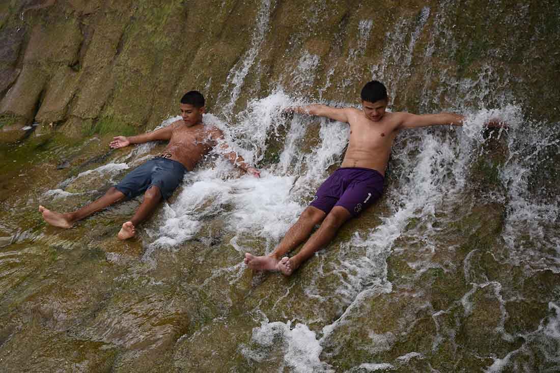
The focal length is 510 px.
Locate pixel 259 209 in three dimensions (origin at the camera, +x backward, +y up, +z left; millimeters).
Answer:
(-4363, -199, 171)

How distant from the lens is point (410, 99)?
460cm

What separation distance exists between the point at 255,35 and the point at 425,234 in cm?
321

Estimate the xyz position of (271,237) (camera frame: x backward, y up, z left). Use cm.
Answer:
(-402, -40, 7)

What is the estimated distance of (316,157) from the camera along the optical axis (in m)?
4.83

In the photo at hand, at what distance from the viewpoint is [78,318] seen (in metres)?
3.50

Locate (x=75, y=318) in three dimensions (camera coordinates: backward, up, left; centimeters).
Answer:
(-349, -90, 140)

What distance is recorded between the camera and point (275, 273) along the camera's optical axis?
3.69 metres

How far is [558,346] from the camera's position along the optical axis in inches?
114

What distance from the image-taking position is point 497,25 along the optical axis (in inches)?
172

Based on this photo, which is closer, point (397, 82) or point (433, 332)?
point (433, 332)

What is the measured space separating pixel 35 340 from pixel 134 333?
0.65 m

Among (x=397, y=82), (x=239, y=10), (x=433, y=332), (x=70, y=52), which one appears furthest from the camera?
(x=70, y=52)

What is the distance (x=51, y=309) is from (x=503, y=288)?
3.03 m

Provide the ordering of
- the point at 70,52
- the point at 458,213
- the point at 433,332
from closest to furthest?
the point at 433,332
the point at 458,213
the point at 70,52

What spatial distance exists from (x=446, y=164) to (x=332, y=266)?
1.41 meters

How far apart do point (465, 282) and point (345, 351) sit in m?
0.93

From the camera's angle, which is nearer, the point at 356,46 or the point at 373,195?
the point at 373,195

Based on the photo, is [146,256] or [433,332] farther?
[146,256]

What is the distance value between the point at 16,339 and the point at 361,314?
225 cm

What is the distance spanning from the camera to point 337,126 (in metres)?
4.80

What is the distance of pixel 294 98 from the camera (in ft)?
17.0

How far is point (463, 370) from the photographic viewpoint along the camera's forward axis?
2.85 m
